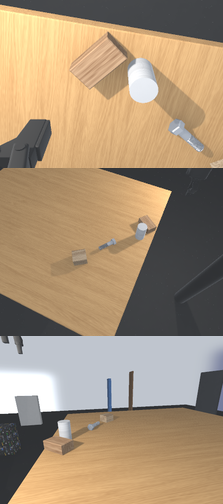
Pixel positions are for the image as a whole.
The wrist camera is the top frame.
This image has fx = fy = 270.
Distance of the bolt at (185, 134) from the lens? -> 46 centimetres
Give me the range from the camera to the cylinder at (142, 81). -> 36 centimetres
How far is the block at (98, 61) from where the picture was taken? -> 39 centimetres
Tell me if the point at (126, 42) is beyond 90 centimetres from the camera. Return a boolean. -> False
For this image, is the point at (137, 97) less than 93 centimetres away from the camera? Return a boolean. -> True
